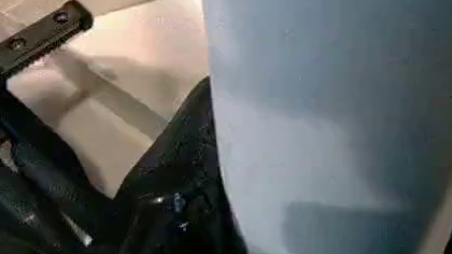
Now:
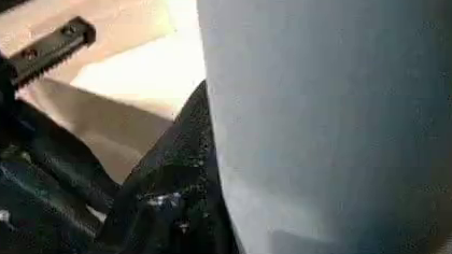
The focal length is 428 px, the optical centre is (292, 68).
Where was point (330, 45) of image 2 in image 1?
out of view
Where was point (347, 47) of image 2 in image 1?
out of view
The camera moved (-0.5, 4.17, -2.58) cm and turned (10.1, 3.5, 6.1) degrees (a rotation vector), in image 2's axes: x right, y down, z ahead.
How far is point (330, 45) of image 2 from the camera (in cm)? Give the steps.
Same point in image 1: out of view, so can't triangulate
Depth ≈ 4.8 cm
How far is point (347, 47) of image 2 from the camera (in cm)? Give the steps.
Same point in image 1: out of view, so can't triangulate
Depth ≈ 4.7 cm
